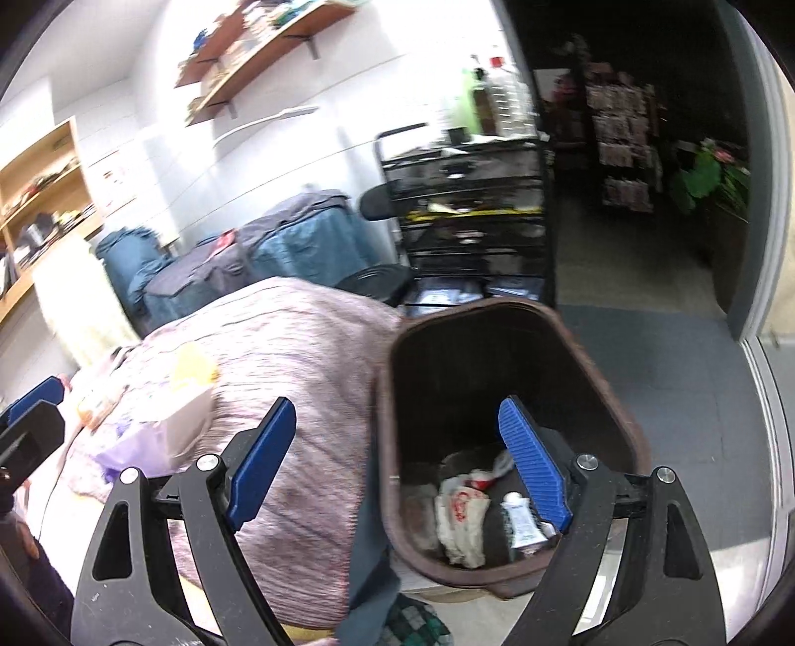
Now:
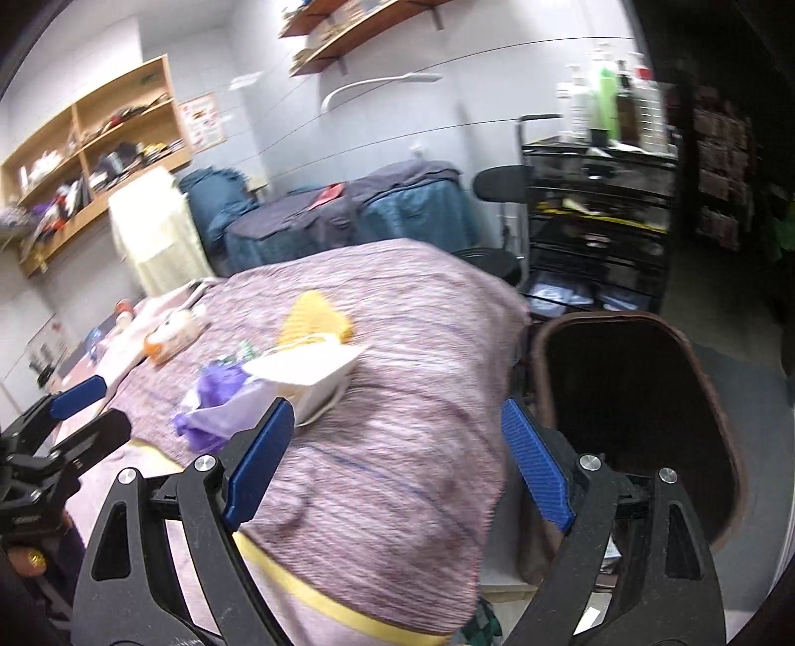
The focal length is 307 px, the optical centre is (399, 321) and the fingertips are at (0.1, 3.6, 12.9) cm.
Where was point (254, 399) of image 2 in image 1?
[138, 439]
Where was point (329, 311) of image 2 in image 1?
[201, 358]
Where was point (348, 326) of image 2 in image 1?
[215, 368]
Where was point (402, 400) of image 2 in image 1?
[244, 424]
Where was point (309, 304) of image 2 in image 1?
[186, 355]
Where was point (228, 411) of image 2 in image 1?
[120, 449]
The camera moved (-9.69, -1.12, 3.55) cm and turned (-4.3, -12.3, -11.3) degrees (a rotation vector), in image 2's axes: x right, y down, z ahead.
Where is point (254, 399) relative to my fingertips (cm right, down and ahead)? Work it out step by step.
In image 1: (138, 439)
Lens distortion: too large to triangulate
Depth ≈ 20.1 cm
Right of the camera ≈ -10.6 cm
Down from the camera ≈ 5.7 cm
Offset = (right, down, depth) − fingertips = (-10.6, 5.7, 20.1) − (0.1, 3.6, 12.9) = (-10.7, 2.1, 7.2) cm
Between the fingers? no
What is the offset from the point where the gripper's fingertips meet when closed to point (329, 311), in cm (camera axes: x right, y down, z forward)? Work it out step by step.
In image 1: (201, 358)
Lens distortion: too large to triangulate
Depth ≈ 32.6 cm
Right of the camera = (x − centre x) × depth / focal length = (329 − 399) × 32.6 / 307 = -7.4 cm
Down from the camera = (y − centre y) × depth / focal length = (311 − 321) × 32.6 / 307 = -1.1 cm
Offset = (right, down, depth) − fingertips = (-7.4, -1.1, 32.6) − (0.1, 3.6, 12.9) = (-7.5, -4.7, 19.7) cm
Between the fingers? no
